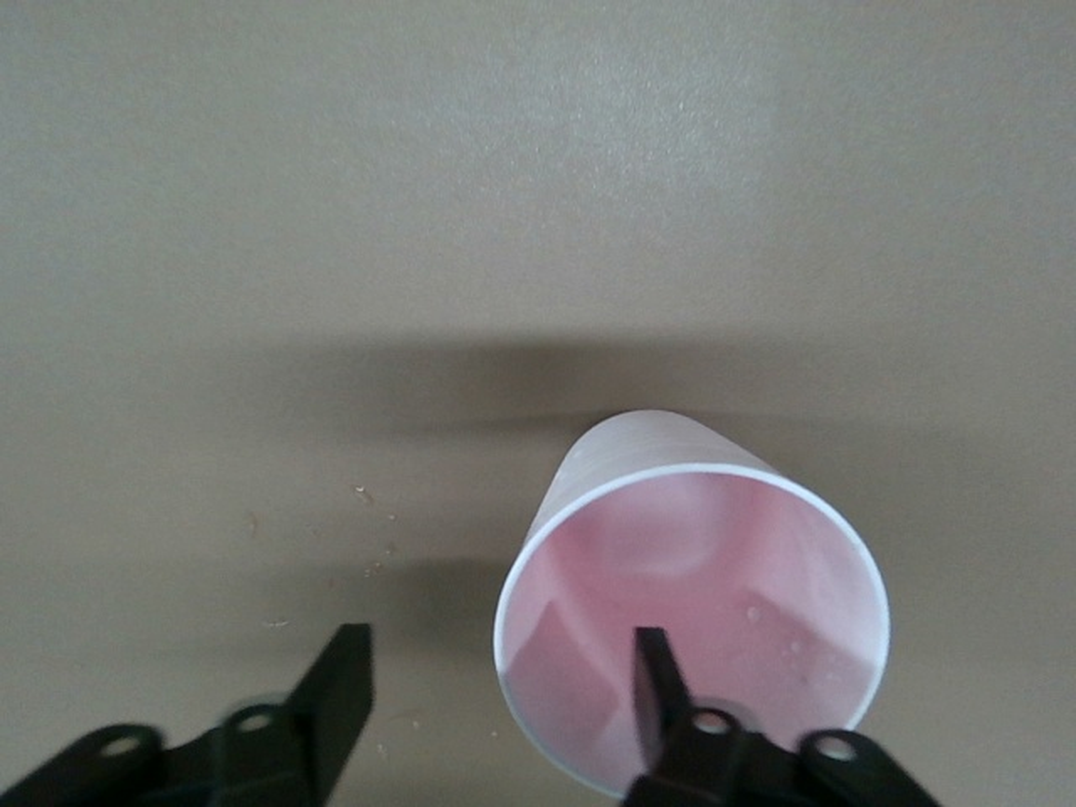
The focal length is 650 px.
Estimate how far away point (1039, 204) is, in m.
0.183
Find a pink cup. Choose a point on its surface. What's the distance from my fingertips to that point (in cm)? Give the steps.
Where the fingertips would meet: pixel (502, 657), depth ≈ 16.4 cm
Pink cup: pixel (706, 555), depth ≈ 20.6 cm
Ahead = object depth - fingertip depth = 20.6 - 16.4 = 4.2 cm
Right of the fingertips ≈ 6.2 cm
Down from the fingertips ≈ -1.6 cm
Distance = √(ahead² + right² + down²) = √(4.2² + 6.2² + (-1.6)²) = 7.7 cm
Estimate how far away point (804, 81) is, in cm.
17.7
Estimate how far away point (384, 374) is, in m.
0.200
